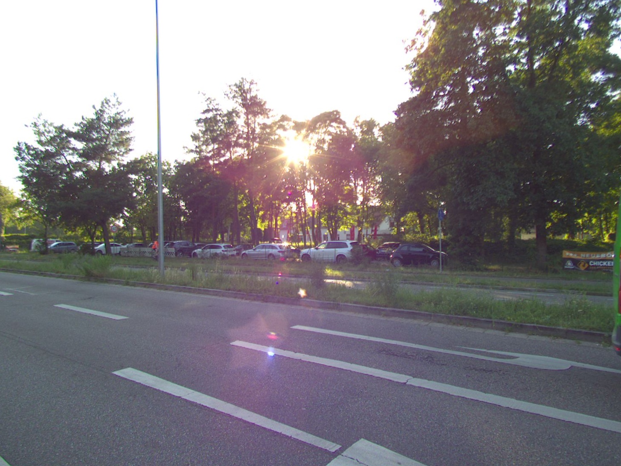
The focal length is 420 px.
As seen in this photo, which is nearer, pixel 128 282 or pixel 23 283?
pixel 128 282

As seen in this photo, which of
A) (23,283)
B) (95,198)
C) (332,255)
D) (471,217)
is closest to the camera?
(23,283)

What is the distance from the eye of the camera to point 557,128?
19.7m

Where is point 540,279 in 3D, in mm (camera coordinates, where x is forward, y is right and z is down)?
(19886, 10296, 2043)

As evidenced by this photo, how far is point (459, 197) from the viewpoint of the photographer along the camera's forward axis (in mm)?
25191

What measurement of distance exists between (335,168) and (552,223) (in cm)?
2540

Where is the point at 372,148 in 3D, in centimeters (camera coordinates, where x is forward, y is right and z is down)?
(4791, 687, -915)

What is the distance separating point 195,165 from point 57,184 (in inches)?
838

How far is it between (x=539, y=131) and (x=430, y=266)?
29.8 ft

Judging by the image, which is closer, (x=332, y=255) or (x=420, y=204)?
(x=420, y=204)

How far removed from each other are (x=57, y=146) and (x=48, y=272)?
23993 mm

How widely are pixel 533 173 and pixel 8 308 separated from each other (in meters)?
21.6

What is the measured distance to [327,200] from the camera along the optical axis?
4226cm

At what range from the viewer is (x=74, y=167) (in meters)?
39.0

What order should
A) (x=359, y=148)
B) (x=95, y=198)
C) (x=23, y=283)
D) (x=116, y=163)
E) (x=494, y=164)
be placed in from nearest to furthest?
(x=23, y=283)
(x=494, y=164)
(x=95, y=198)
(x=116, y=163)
(x=359, y=148)

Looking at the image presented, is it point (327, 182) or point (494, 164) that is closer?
point (494, 164)

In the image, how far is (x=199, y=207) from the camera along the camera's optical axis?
2142 inches

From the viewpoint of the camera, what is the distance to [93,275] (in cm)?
1528

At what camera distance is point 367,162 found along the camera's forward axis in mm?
47433

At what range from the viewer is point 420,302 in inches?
335

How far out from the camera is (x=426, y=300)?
8.55 metres

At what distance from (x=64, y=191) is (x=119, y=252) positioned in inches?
332

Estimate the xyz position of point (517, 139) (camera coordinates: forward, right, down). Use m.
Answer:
(20.20, 9.44, -4.16)
